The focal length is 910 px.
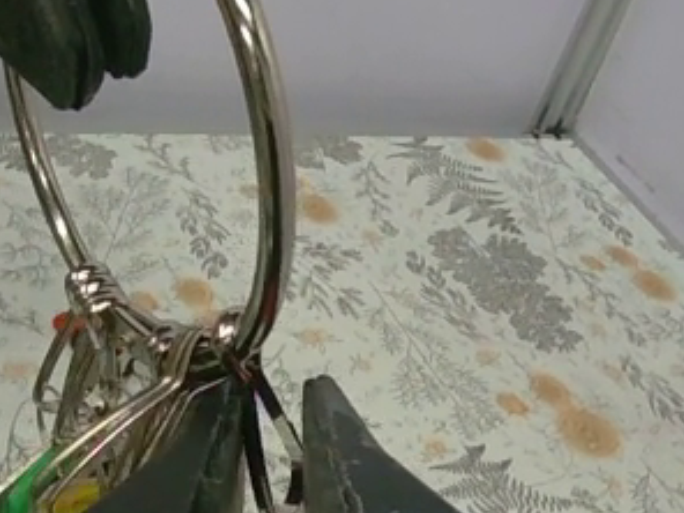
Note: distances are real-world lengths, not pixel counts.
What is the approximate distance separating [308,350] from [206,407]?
0.500 m

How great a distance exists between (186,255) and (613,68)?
1.782 ft

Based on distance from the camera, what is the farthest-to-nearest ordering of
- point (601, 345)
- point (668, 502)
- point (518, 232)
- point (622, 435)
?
1. point (518, 232)
2. point (601, 345)
3. point (622, 435)
4. point (668, 502)

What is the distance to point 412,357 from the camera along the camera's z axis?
644 millimetres

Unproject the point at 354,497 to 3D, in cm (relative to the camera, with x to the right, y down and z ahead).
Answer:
(0.1, 2.5, 9.2)

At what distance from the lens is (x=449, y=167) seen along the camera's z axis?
870mm

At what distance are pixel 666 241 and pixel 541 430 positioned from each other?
1.079 ft

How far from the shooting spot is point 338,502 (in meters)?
0.092

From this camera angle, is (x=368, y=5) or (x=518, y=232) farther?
(x=368, y=5)

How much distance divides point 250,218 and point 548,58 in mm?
441

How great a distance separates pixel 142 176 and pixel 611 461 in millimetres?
413

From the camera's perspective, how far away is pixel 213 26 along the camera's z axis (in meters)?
0.820

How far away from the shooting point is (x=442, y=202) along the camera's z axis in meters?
0.817

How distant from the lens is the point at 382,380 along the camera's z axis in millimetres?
619

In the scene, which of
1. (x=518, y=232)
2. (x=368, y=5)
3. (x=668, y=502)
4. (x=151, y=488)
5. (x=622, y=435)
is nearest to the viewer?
(x=151, y=488)

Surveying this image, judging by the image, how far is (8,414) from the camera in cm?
51.0

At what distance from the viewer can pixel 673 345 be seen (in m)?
0.741

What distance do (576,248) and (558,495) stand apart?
0.294 meters

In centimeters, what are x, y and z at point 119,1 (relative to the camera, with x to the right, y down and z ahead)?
(-3.3, -3.8, 13.4)

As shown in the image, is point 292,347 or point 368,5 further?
point 368,5

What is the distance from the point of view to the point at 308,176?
794mm

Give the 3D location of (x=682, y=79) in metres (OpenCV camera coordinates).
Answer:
(0.326, -0.169, 0.894)
